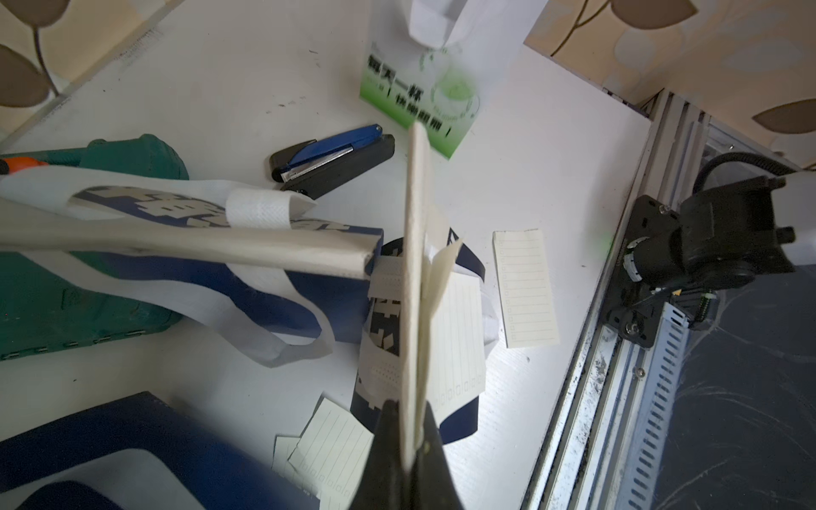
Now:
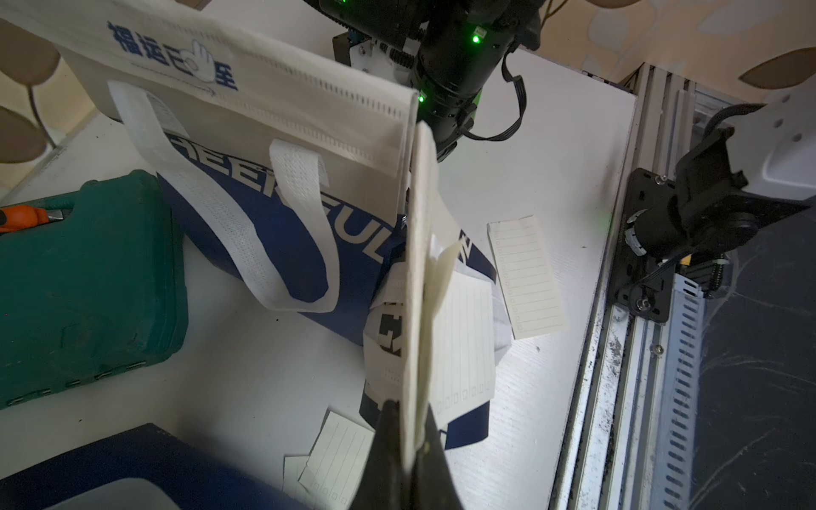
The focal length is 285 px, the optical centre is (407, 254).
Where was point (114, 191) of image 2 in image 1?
[123, 154]
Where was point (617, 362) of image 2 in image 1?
[600, 380]
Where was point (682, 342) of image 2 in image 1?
[663, 368]
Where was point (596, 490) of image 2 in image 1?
[567, 496]
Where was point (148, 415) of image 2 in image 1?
[144, 383]
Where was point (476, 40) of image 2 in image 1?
moved
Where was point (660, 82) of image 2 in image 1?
[676, 110]
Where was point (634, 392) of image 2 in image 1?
[612, 410]
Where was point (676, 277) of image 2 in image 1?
[666, 305]
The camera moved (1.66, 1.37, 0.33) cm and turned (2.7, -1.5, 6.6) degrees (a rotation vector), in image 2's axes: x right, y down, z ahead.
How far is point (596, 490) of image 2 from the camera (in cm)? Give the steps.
In image 1: (567, 496)
Lens distortion: small, but non-square pixels can throw off triangulation
Estimated depth ~ 29.0 cm
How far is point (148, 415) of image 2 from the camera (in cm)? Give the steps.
In image 1: (144, 383)
Lens distortion: small, but non-square pixels can throw off triangulation
Estimated depth ~ 28.5 cm
